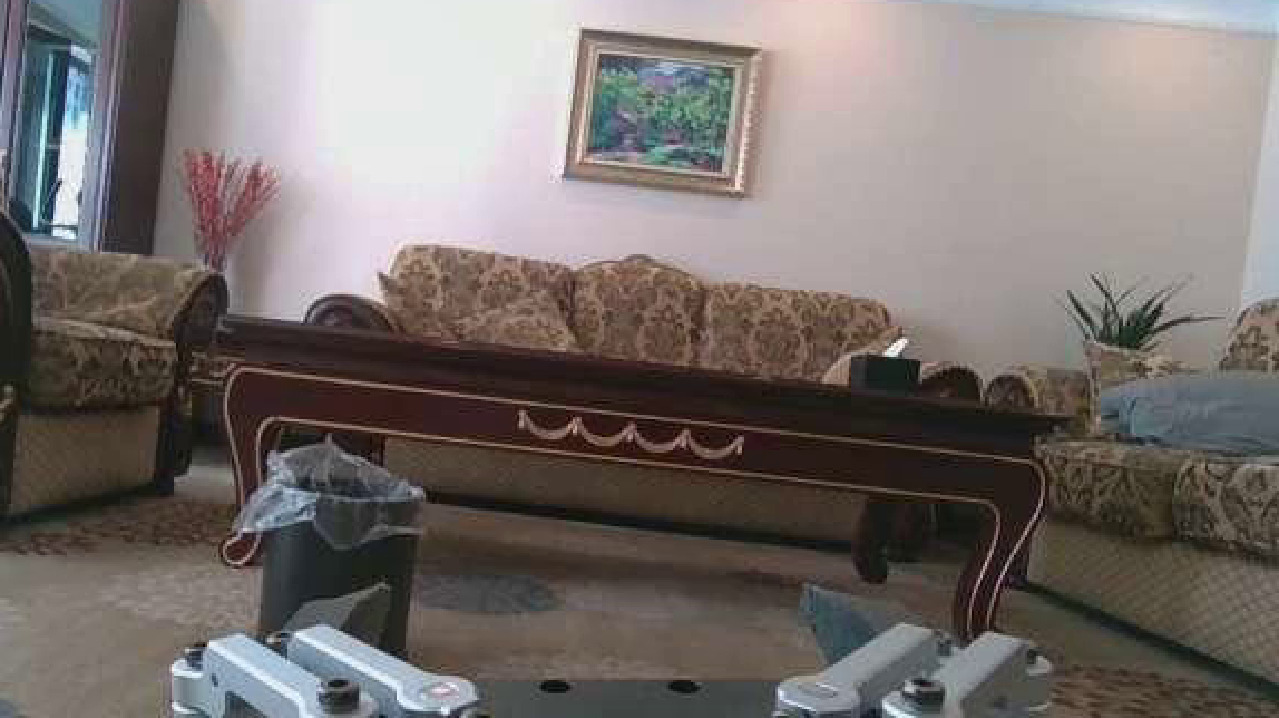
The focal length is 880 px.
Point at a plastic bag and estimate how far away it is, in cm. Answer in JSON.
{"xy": [355, 502], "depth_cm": 119.3}
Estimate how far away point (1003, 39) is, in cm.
378.9
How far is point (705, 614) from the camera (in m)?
1.853
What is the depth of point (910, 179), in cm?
380.7
